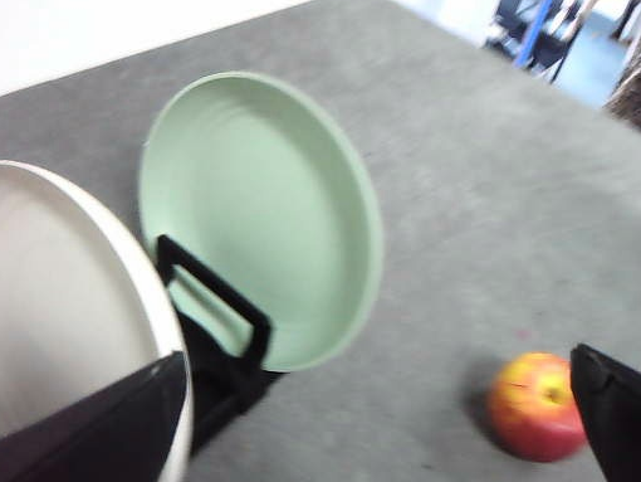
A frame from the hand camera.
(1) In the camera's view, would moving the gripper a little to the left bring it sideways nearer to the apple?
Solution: no
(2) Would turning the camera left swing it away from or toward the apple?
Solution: away from
